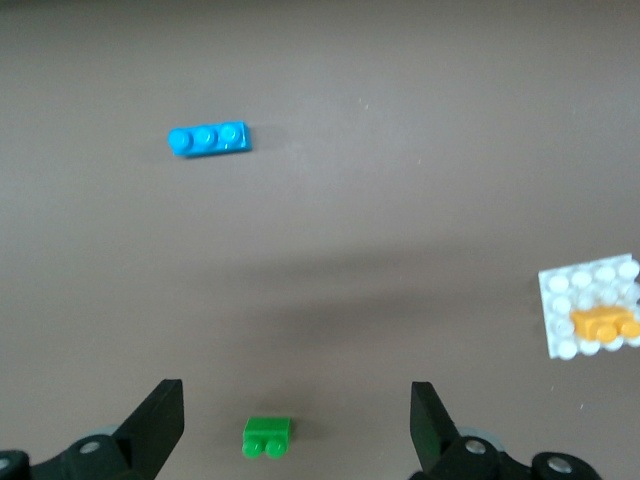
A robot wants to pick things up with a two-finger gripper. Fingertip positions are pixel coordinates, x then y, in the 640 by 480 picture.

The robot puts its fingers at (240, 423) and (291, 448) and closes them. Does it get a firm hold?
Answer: Yes

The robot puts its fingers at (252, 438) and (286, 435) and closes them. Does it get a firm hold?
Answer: No

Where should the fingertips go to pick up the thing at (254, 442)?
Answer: [[266, 458], [267, 411]]

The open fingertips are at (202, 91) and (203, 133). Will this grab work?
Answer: No

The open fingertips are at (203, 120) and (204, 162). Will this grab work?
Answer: Yes

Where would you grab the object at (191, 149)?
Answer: [[209, 119], [215, 160]]

